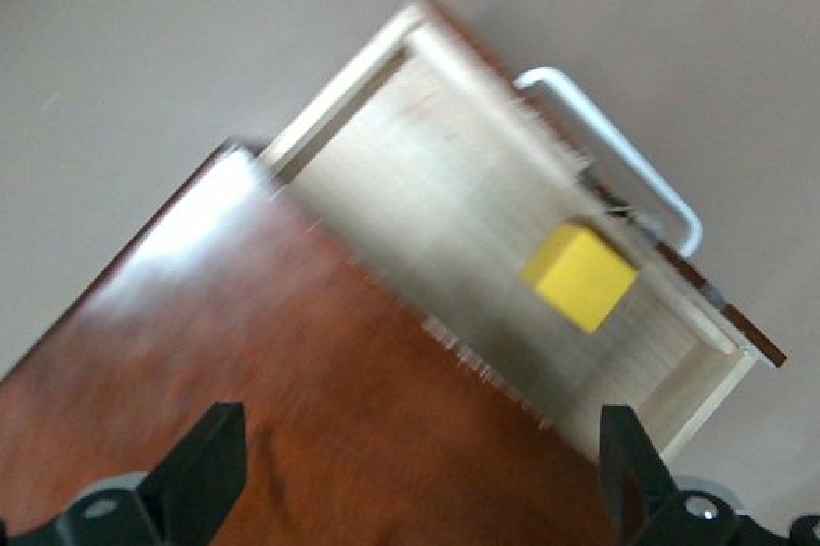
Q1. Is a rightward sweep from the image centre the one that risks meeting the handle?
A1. yes

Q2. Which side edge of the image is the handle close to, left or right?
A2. right

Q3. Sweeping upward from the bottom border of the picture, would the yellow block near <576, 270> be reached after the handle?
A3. no

